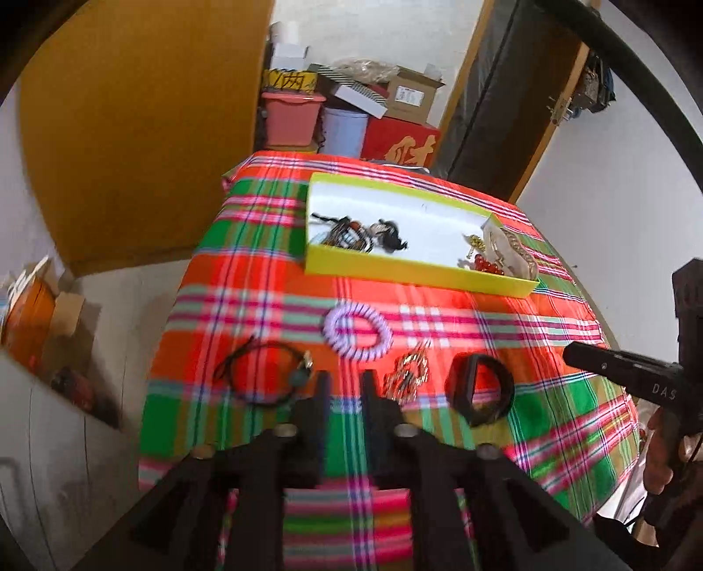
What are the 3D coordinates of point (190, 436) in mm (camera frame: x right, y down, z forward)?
(-98, 80, 132)

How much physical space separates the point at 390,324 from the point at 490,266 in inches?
6.01

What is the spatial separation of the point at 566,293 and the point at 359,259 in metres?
0.368

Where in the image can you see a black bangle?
[479,389]

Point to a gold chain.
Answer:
(407,374)

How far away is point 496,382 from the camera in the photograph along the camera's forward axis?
0.207 metres

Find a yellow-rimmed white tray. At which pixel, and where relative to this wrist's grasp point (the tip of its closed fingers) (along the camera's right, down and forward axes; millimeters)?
(396,267), offset (43, -70, 106)

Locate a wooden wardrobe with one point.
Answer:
(145,132)

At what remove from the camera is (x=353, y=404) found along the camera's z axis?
0.572 ft

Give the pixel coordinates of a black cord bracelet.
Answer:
[264, 369]

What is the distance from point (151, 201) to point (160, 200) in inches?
1.16

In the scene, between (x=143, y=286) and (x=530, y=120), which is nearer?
(x=143, y=286)

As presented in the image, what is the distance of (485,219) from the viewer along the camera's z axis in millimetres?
369

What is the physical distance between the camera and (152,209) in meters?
0.625

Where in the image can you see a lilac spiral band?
[357,333]

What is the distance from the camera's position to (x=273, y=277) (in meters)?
0.225

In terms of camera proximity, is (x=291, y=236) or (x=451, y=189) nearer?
(x=291, y=236)

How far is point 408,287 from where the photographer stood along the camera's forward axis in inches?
10.03

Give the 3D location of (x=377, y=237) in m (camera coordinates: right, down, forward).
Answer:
(0.031, -0.075, 0.287)

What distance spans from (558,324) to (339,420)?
1.038 feet

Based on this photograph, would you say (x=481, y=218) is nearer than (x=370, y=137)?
Yes

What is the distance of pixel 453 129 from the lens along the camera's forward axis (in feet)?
4.766

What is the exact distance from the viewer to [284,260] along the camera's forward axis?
0.241 metres
